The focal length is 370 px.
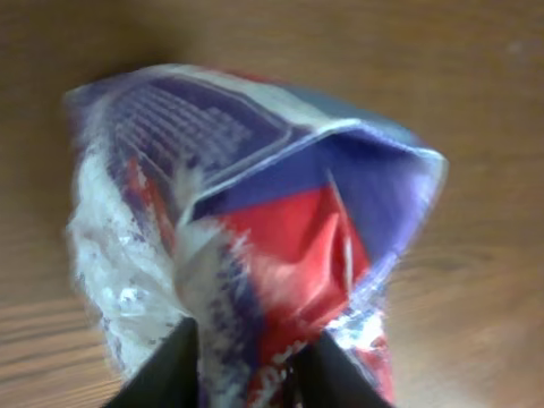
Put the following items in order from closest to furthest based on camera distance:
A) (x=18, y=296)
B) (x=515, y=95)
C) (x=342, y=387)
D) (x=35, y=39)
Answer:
(x=342, y=387)
(x=35, y=39)
(x=18, y=296)
(x=515, y=95)

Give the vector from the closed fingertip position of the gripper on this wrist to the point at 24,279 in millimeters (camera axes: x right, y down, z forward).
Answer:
(-95, -3, 50)

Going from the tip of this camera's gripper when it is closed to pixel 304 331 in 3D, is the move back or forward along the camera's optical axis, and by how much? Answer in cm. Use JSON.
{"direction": "back", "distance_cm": 2.5}

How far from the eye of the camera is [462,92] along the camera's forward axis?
24.7cm

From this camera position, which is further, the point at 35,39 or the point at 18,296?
the point at 18,296

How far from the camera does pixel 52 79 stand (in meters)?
0.130

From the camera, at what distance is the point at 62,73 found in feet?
0.431

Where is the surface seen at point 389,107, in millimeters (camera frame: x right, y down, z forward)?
(67, -56, 218)

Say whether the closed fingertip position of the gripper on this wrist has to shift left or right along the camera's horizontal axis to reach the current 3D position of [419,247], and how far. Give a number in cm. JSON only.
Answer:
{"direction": "right", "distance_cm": 11.3}

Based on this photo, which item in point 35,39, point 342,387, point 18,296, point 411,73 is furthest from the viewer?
point 411,73

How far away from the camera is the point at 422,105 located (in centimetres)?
23.2

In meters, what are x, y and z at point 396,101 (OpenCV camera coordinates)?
(0.072, -0.060, 0.220)

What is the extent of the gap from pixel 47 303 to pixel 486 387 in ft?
1.395

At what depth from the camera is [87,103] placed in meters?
0.136

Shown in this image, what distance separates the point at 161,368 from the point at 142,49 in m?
0.124

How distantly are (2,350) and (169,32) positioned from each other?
0.152 m

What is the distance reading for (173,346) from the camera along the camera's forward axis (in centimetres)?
7.3

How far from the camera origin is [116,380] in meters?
0.178

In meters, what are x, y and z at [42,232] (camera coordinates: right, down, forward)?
(-0.094, 0.012, 0.143)

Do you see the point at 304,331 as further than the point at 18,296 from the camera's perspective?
No

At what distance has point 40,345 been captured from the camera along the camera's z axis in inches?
6.09

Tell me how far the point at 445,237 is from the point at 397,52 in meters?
0.144

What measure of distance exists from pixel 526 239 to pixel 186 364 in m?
0.365

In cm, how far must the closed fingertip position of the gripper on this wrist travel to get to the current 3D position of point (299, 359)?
2.1

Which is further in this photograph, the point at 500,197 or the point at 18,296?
the point at 500,197

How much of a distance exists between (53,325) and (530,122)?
34.7 centimetres

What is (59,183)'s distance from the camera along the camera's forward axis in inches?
5.54
